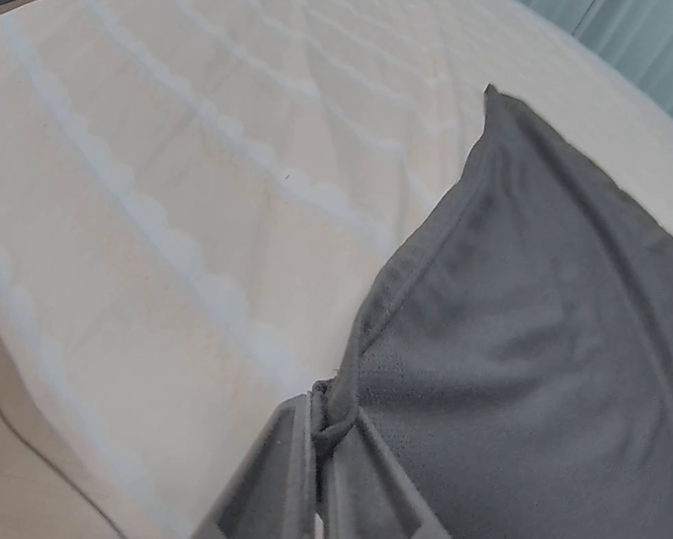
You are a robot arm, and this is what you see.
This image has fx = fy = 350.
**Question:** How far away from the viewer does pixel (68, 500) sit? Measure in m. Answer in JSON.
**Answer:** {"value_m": 0.103}

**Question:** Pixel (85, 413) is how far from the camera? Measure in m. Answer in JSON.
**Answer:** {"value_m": 0.117}

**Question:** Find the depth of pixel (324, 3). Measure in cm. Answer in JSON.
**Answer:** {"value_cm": 36.3}

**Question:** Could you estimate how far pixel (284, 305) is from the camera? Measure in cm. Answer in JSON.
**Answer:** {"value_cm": 15.8}

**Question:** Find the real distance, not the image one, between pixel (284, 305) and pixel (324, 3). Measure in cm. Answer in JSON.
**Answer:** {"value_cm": 39.8}

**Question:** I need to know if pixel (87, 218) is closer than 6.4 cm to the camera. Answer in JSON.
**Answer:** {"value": false}

